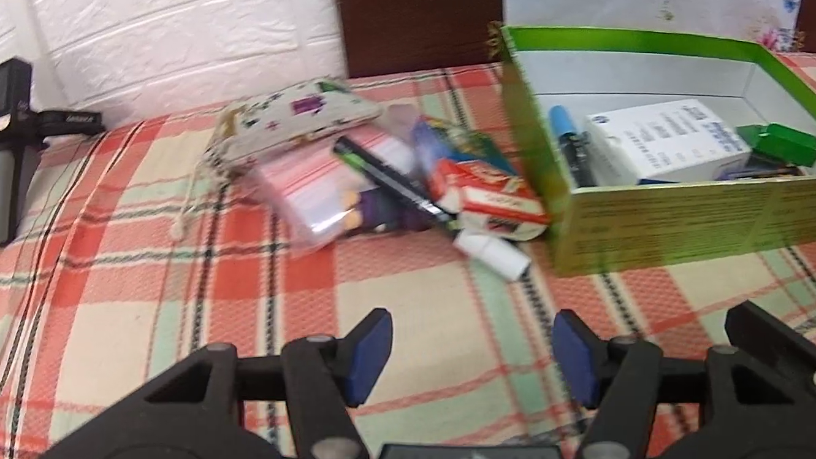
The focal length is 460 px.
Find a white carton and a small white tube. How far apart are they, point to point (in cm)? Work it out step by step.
White carton: at (667, 142), depth ≈ 30.2 cm
Small white tube: at (498, 256), depth ≈ 25.2 cm
Difference across the image ≈ 14.4 cm
Depth difference = 30.2 - 25.2 = 5.0 cm
Total distance = √(difference across the image² + depth difference²) = √(14.4² + 5.0²) = 15.2 cm
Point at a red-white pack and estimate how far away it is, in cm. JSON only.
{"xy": [495, 197], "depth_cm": 25.4}
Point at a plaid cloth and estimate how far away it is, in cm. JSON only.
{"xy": [146, 283], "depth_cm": 25.0}
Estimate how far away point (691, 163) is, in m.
0.29
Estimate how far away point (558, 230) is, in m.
0.25
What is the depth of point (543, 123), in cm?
25.6
